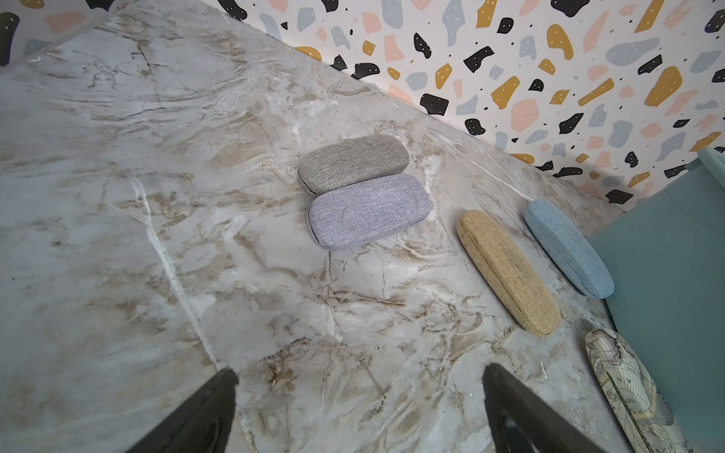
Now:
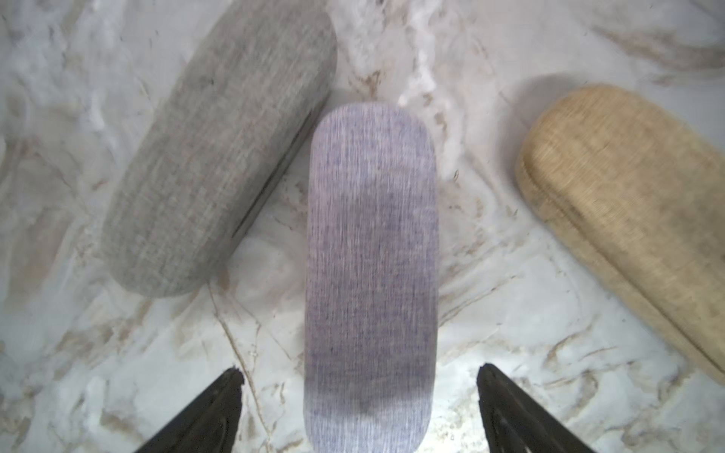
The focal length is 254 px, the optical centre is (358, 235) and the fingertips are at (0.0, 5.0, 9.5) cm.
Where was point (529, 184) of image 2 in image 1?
[461, 228]
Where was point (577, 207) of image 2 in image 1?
[476, 237]
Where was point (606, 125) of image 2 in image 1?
[484, 219]
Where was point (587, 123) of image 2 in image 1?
[479, 216]
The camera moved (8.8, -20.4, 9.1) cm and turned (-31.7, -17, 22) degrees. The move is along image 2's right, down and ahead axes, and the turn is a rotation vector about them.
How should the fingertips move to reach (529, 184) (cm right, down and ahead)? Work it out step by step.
Match in image 1: (461, 228)
Lens distortion: small
With the camera's turn undone = (461, 228) rotated by (31.7, 17, -22) degrees = (561, -36)
Shift in y = -36 − 184 = -220 px
Pixels from centre = -36 − 235 = -271 px
Depth = (focal length × move down − pixels from centre × move ahead) ÷ shift = (254 × (-20.4) − (-271) × 9.1) ÷ (-220) = (-5181.6 − (-2466.1)) ÷ (-220) = -2715.5 ÷ (-220) = 12.3 cm
Right of the camera ≈ 8.3 cm
Down from the camera ≈ -2.3 cm
Offset = (right, down, depth) − fingertips = (8.3, -2.3, 12.3) − (0.0, 5.0, 9.5) = (8.3, -7.3, 2.8) cm
Between the fingers? no
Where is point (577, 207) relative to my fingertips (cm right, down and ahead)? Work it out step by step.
Match in image 1: (476, 237)
Lens distortion: small
With the camera's turn undone = (476, 237) rotated by (31.7, 17, -22) degrees = (589, -34)
Shift in y = -34 − 207 = -241 px
Pixels from centre = -34 − 235 = -269 px
Depth = (focal length × move down − pixels from centre × move ahead) ÷ shift = (254 × (-20.4) − (-269) × 9.1) ÷ (-241) = (-5181.6 − (-2447.9)) ÷ (-241) = -2733.7 ÷ (-241) = 11.3 cm
Right of the camera = (x − centre x) × depth ÷ focal length = (577 − 358) × 11.3 ÷ 254 = 9.7 cm
Down from the camera = (y − centre y) × depth ÷ focal length = (207 − 235) × 11.3 ÷ 254 = -1.2 cm
Offset = (right, down, depth) − fingertips = (9.7, -1.2, 11.3) − (0.0, 5.0, 9.5) = (9.7, -6.2, 1.8) cm
Between the fingers? no
